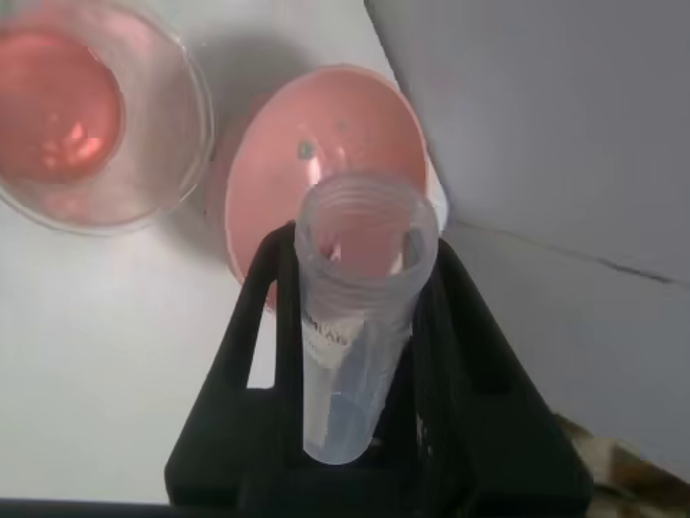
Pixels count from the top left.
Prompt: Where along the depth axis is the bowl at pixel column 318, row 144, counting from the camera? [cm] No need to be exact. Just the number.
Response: 32

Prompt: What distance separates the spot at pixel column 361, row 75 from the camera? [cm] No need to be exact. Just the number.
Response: 25

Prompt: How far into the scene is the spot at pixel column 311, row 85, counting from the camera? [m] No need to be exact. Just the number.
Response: 0.25

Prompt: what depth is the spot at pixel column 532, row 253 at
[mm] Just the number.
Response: 435

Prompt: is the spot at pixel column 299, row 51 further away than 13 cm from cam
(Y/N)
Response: Y

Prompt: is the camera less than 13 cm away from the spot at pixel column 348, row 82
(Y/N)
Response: N

